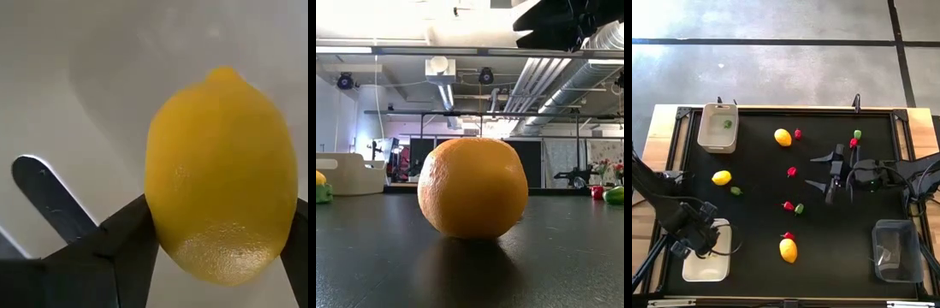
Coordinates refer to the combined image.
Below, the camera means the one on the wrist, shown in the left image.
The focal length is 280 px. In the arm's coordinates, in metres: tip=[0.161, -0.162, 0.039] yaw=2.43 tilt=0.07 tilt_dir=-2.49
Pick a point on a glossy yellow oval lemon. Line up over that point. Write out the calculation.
Glossy yellow oval lemon: at (222, 175)
Spot straight below the gripper: (219, 204)
Gap right in the image ≈ -0.002 m
Gap up in the image ≈ 0.022 m
Image right, in the arm's axes = (cos(yaw), sin(yaw)) = (cos(2.43), sin(2.43)) = (-0.757, 0.653)
Image up, in the arm's axes = (-sin(yaw), cos(yaw)) = (-0.653, -0.757)
Move = gap right · image right + gap up · image up = -0.002 · (-0.757, 0.653) + 0.022 · (-0.653, -0.757) = (-0.013, -0.018) m
Target = tip + move = (0.161, -0.162) + (-0.013, -0.018) = (0.148, -0.180) m
Distance to move = √((-0.013)² + (-0.018)²) = 0.022 m
Lined up before the move (within 0.02 m)? 0.022 ≥ 0.02, so no
